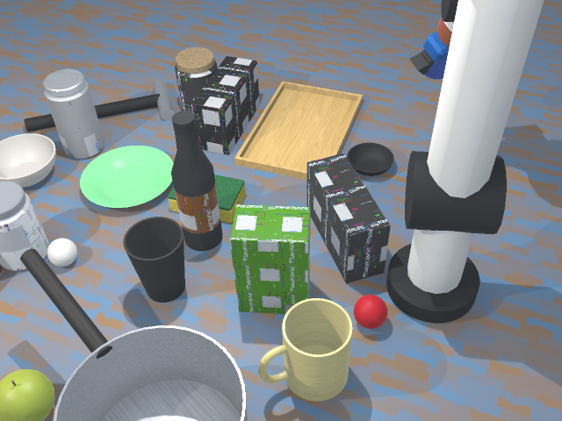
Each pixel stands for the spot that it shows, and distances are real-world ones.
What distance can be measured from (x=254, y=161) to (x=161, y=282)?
319mm

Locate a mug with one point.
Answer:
(313, 337)

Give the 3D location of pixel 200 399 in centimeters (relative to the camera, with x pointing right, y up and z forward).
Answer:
(-10.0, -23.6, 76.9)

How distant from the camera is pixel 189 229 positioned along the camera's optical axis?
92.1 centimetres

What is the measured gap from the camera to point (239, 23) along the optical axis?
1459 mm

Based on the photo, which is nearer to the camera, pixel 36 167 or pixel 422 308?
pixel 422 308

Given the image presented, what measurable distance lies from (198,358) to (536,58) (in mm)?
996

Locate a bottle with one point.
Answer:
[195, 187]

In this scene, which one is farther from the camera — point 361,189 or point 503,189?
point 361,189

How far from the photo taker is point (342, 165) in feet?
3.041

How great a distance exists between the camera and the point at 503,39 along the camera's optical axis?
1.816 ft

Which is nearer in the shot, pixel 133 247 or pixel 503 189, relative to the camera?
pixel 503 189

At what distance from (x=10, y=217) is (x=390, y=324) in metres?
0.548

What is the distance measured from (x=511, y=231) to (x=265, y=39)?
0.726 metres

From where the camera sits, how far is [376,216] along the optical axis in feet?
2.786

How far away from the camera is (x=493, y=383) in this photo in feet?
2.552

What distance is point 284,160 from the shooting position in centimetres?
109.3

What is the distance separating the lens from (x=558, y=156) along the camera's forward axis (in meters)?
1.085

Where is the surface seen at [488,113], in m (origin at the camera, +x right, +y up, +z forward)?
(0.207, 0.097, 0.616)
